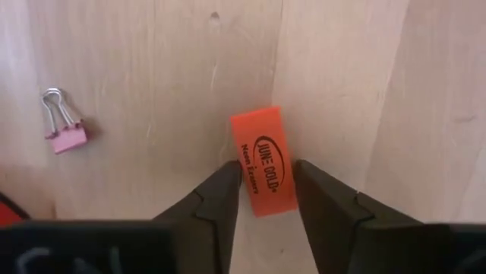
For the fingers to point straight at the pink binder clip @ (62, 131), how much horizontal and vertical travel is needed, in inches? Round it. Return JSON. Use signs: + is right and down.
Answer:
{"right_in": -3, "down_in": -1}
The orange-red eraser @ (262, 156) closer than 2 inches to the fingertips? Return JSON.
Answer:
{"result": true}
